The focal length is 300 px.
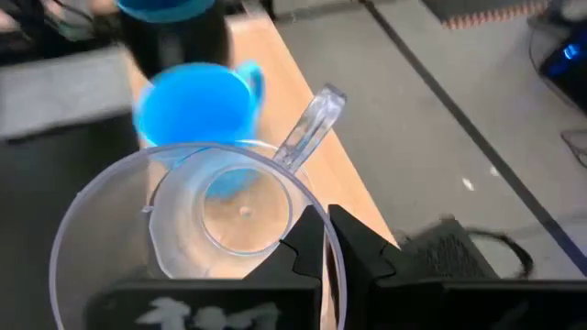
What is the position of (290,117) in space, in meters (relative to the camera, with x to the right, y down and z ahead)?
(-0.005, -0.055, 0.333)

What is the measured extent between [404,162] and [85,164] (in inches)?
51.28

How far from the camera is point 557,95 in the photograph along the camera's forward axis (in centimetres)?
171.0

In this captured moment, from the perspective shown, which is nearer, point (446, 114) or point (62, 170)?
point (62, 170)

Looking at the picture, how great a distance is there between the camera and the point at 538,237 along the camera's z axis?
1278 mm

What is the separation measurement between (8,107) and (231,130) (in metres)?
0.513

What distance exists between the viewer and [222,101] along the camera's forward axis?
23.6 centimetres

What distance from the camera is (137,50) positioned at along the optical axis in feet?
0.879

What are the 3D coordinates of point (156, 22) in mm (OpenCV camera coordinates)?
(-114, -119, 243)

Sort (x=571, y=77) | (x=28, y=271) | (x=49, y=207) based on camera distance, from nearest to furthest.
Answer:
(x=28, y=271), (x=49, y=207), (x=571, y=77)

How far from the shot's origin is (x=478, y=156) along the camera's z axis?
1474mm

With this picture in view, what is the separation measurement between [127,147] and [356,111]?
1.281 m

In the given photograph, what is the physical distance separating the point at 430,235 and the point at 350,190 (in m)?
0.512

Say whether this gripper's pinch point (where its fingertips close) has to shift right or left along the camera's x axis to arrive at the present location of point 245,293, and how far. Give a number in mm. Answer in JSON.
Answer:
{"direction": "left", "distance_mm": 16}

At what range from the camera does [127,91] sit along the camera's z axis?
52.1cm

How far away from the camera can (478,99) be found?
167.0cm

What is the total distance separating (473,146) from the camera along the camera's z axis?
1.505 meters

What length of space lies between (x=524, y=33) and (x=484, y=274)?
209.1cm

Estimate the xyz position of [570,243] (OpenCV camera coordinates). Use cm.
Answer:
(120.2, 33.5, 127.3)

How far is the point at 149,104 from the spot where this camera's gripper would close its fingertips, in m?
0.175

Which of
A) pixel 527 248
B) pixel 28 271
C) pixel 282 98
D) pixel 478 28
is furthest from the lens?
pixel 478 28

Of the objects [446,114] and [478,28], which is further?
[478,28]

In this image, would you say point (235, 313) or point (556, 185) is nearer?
point (235, 313)

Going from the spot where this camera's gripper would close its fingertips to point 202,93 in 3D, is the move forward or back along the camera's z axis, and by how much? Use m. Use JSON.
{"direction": "forward", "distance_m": 0.127}

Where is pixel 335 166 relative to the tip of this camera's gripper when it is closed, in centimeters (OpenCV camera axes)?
(3.2, -1.9, 19.7)

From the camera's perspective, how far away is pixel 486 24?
6.645ft

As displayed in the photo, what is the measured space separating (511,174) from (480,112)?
15.32 inches
